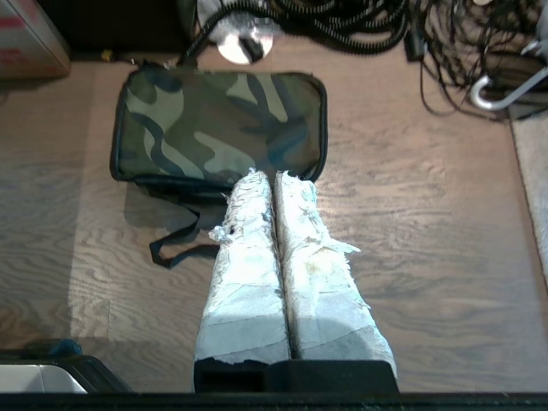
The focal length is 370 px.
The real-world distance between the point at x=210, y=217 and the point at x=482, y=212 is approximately 0.496 m.
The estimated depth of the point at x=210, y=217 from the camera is 0.676 m.
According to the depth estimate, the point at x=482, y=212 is 0.702 m from the camera.
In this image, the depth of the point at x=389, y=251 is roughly 0.675 m.
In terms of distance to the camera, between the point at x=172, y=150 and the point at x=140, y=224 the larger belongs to the point at x=140, y=224.
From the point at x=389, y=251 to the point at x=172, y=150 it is 0.415 m.
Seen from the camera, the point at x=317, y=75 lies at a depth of 0.764 m.
